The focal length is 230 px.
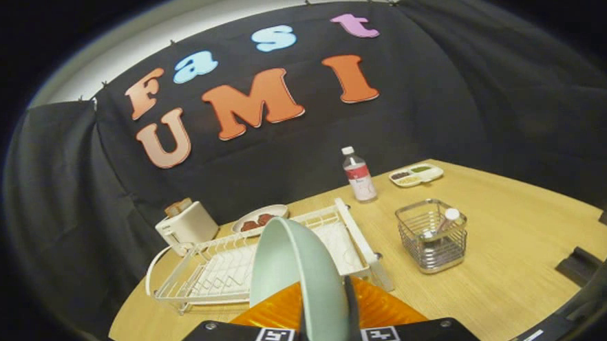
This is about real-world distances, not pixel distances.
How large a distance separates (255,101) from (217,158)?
0.282m

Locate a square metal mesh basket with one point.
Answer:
(431, 234)

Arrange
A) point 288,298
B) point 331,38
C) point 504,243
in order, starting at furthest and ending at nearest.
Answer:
point 331,38 → point 504,243 → point 288,298

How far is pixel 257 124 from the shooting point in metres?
0.792

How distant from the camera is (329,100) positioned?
0.769 meters

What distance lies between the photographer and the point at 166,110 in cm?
78.0

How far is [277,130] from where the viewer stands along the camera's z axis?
31.42 inches

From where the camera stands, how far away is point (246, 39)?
0.713 metres

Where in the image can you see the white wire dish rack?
(206, 271)

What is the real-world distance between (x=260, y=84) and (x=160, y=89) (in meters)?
0.452

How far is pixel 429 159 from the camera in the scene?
2.614 feet

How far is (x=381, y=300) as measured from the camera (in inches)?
3.41

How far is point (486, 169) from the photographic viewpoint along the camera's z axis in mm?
795

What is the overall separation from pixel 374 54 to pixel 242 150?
0.648 m

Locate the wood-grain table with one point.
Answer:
[523, 254]

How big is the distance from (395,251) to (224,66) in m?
0.873

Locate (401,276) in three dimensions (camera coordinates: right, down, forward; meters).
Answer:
(0.140, 0.171, 0.266)

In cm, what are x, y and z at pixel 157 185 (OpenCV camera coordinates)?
(-64.5, 5.2, 84.9)

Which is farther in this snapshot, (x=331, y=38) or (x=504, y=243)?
(x=331, y=38)
